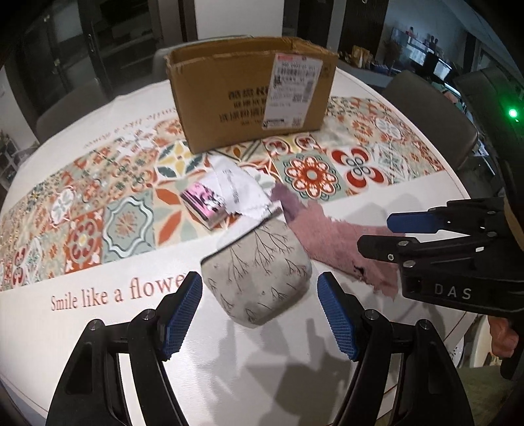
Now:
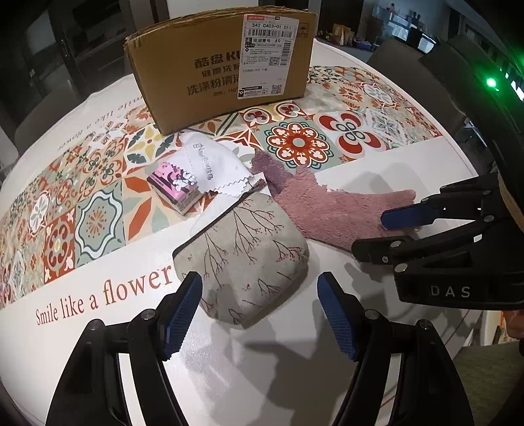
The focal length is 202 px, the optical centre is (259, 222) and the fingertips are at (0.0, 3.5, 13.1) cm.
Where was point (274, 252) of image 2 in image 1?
[285, 268]
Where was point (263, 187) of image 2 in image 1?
[280, 214]
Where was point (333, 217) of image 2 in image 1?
[334, 243]
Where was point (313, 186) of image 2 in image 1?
[320, 217]
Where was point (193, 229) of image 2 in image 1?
[219, 243]
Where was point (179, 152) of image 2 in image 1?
[210, 175]
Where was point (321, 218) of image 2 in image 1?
[324, 244]
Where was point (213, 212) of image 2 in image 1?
[237, 231]
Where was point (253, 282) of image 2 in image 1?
[267, 290]
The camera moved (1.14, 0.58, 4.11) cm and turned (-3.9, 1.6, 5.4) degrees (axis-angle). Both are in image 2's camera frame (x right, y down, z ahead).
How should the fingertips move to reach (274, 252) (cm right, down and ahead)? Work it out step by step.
Same point in image 1: (285, 268)
Lens distortion: small
Corrected for the turn = (285, 268) rotated by (3.9, -1.6, -5.4) degrees = (282, 251)
Shift in x = 282 − 274 = 8 px, too small to triangulate
Estimated depth ≈ 14.2 cm
Right of the camera = (x − centre x) × depth / focal length = (274 − 259) × 14.2 / 202 = 1.1 cm
Down from the camera = (y − centre y) × depth / focal length = (252 − 222) × 14.2 / 202 = 2.1 cm
From the fingertips = (right, down, depth) − fingertips = (1.1, 2.1, 14.2) − (0.0, 3.5, 13.1) = (1.1, -1.4, 1.1) cm
Between the fingers? maybe
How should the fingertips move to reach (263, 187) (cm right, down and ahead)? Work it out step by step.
Same point in image 1: (280, 214)
Lens distortion: small
Corrected for the turn = (280, 214) rotated by (3.9, -1.6, -5.4) degrees = (273, 199)
Shift in y = 199 − 187 = 12 px
Pixels from centre = 199 − 222 = -23 px
Depth = (focal length × move down − pixels from centre × move ahead) / shift = (202 × 0.58 − (-23) × 4.11) / 12 = (117.16 − (-94.53)) / 12 = 211.69 / 12 = 17.6 cm
Right of the camera = (x − centre x) × depth / focal length = (263 − 259) × 17.6 / 202 = 0.3 cm
Down from the camera = (y − centre y) × depth / focal length = (187 − 222) × 17.6 / 202 = -3.0 cm
From the fingertips = (right, down, depth) − fingertips = (0.3, -3.0, 17.6) − (0.0, 3.5, 13.1) = (0.3, -6.5, 4.5) cm
Between the fingers? no
